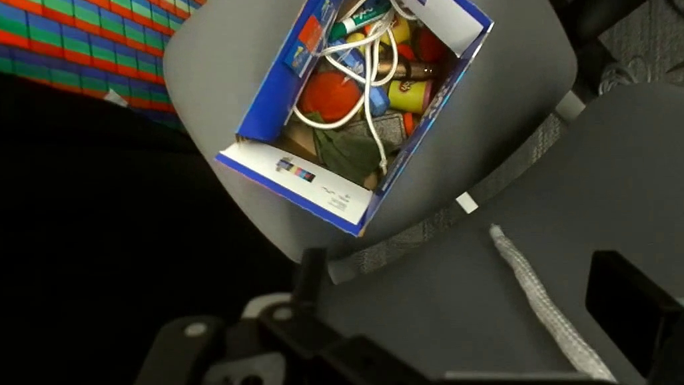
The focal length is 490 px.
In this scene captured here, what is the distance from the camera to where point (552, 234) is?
0.387 m

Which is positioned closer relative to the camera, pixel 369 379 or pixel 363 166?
pixel 369 379

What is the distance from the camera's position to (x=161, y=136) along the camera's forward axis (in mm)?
658

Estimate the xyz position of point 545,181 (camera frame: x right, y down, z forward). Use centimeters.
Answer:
(19.1, -1.0, 45.0)

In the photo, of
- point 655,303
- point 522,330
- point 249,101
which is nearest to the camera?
point 655,303

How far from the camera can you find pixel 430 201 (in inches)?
27.76

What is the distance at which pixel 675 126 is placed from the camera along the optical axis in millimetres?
350

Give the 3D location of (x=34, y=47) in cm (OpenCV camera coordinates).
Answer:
(-32.2, -15.3, 53.4)

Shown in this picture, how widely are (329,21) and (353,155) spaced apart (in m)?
0.184

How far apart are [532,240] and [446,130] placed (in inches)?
11.55

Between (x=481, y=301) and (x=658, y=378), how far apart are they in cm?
29.9

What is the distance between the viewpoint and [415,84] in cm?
65.2

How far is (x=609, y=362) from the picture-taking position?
0.267 metres

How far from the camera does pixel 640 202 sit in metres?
0.341

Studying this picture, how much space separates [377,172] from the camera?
0.650 metres

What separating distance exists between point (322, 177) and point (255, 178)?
7.3 cm

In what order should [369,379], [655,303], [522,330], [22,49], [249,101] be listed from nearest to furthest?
[369,379], [655,303], [522,330], [22,49], [249,101]

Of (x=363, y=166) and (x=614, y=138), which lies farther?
(x=363, y=166)

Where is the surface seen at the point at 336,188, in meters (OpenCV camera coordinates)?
(-0.005, -0.004, 0.521)

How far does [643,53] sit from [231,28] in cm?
95.0

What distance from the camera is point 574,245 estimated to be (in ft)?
1.184

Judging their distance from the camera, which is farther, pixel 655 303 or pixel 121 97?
pixel 121 97

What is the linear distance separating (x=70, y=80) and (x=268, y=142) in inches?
9.38
